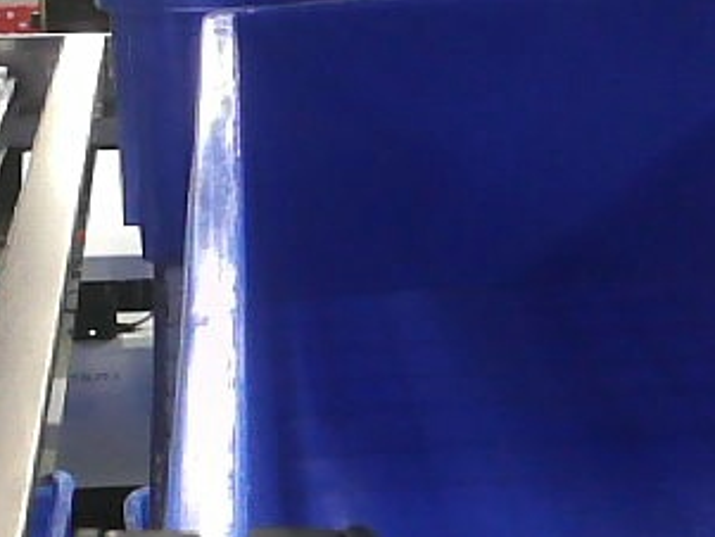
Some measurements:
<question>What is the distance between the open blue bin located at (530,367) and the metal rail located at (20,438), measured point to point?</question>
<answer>Estimated: 248 millimeters.</answer>
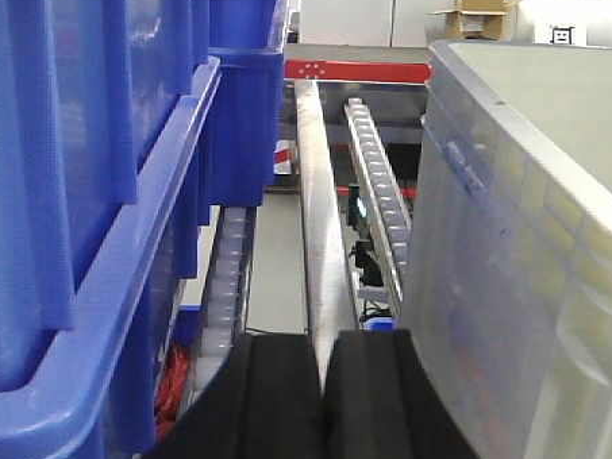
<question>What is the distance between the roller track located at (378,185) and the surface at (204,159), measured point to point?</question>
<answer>Estimated: 257 millimeters.</answer>
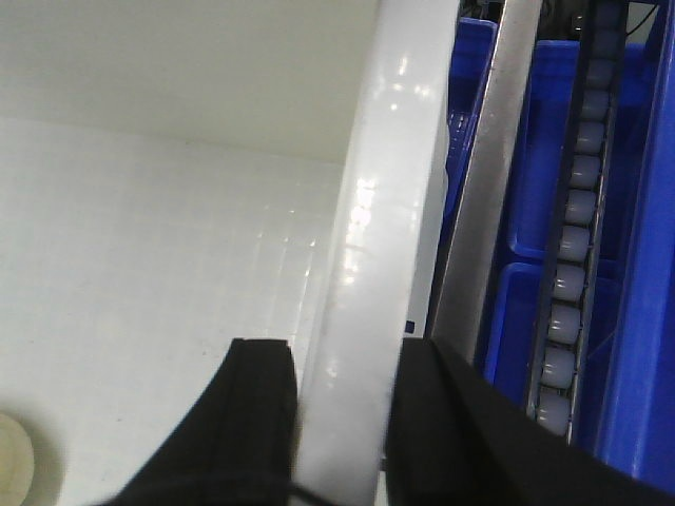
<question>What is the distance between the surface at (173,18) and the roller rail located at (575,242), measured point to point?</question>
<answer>Estimated: 354 millimeters.</answer>
